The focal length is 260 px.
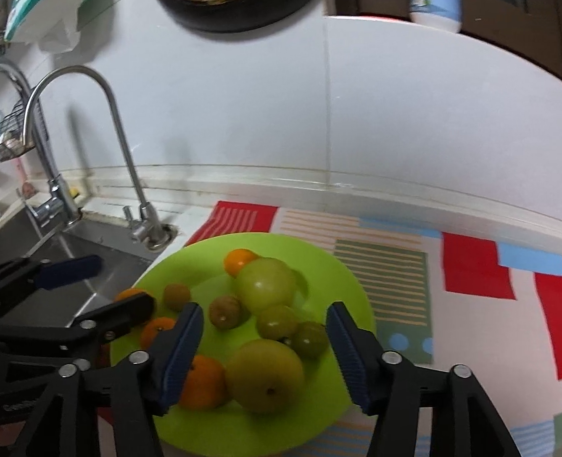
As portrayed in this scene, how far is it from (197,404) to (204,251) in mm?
163

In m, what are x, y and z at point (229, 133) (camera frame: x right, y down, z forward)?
(-0.066, -0.123, 0.317)

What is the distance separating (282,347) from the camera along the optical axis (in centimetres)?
14.5

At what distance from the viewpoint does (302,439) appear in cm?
11.7

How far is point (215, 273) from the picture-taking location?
0.252 meters

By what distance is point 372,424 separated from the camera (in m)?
0.133

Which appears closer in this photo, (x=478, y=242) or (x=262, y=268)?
(x=262, y=268)

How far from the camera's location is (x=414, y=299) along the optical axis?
0.217 metres

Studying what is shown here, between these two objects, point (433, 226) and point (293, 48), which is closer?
point (293, 48)

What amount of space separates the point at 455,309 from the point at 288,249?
7.17 inches

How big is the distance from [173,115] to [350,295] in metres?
0.323

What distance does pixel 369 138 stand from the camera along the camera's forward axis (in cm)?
26.7

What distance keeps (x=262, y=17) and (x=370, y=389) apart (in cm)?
30.4

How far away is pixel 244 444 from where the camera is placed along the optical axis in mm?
116

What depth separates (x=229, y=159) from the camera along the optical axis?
0.341 meters

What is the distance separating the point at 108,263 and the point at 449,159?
18.42 inches

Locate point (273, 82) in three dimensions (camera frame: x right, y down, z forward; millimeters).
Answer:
(-6, -165, 261)

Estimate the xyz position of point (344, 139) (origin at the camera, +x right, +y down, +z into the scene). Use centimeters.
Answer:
(7.3, -10.1, 27.8)

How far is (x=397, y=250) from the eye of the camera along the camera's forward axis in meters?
0.265

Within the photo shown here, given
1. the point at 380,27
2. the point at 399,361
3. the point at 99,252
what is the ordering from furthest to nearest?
the point at 99,252 → the point at 380,27 → the point at 399,361

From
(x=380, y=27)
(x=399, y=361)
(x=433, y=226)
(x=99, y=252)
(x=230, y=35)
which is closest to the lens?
(x=399, y=361)

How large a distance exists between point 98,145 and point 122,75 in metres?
0.170

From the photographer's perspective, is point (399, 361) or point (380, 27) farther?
point (380, 27)
